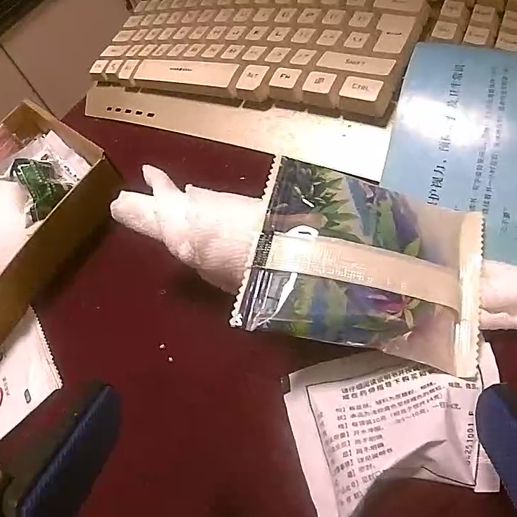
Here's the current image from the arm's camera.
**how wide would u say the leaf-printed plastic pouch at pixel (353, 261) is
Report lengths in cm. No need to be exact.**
Around 9 cm across.

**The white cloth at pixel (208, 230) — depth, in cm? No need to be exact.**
Roughly 16 cm.

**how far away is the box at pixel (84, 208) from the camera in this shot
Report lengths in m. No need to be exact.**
That's 0.23 m.

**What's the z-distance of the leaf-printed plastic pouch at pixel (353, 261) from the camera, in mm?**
146 mm, roughly.

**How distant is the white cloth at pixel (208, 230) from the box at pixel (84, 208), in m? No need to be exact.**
Roughly 0.12 m in a straight line.

